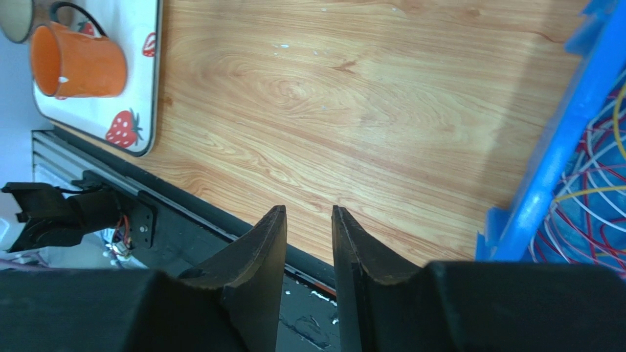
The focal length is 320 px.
1. During a left-to-right gripper sweep in the camera's view, is the orange mug reached after or before the gripper's present spot?
a. before
b. after
a
2. Which direction, right or left, in the camera's frame, would you tell someone to slide the orange mug so it sits level with the gripper side to side?
a. right
b. left
a
